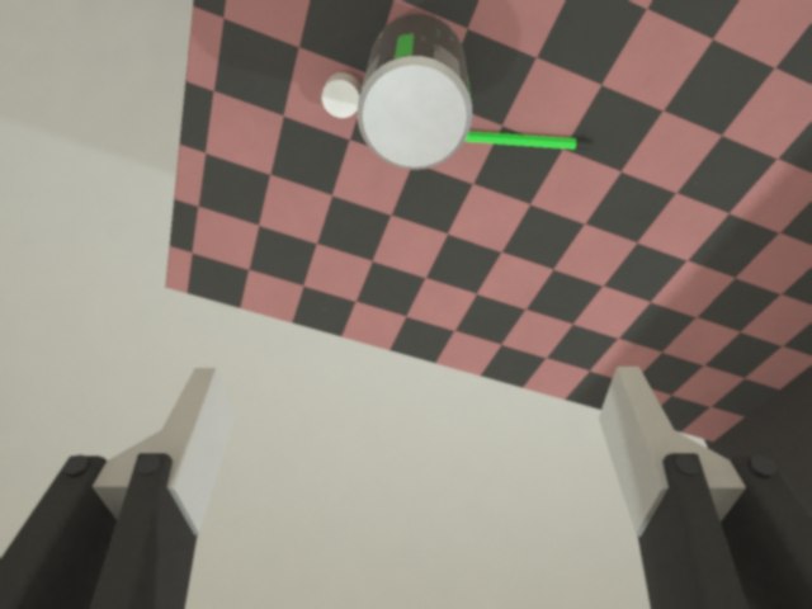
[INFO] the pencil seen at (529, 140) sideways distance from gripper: Right: 9.8 centimetres
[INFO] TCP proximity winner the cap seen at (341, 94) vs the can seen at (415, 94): The can
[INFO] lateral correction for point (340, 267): Left
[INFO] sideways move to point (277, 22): Left: 10.4 centimetres
